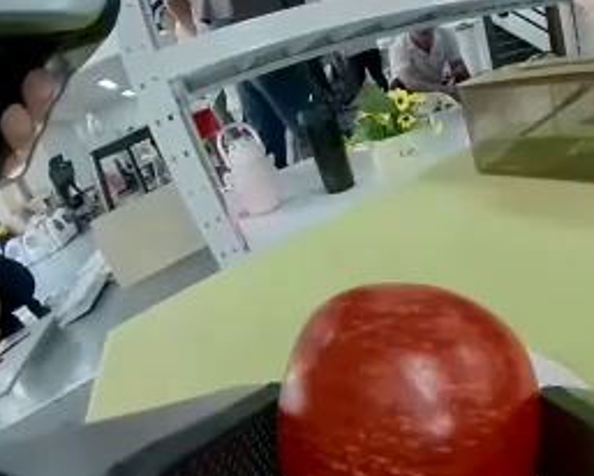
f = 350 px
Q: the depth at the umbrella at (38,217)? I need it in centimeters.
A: I don't see the umbrella anywhere in the frame.
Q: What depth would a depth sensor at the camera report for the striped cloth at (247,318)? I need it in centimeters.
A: I can't see the striped cloth here.
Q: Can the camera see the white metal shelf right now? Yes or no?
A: Yes
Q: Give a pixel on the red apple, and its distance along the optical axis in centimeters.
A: (407,417), 6.8 centimetres
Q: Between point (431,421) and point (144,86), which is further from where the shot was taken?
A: Point (144,86)
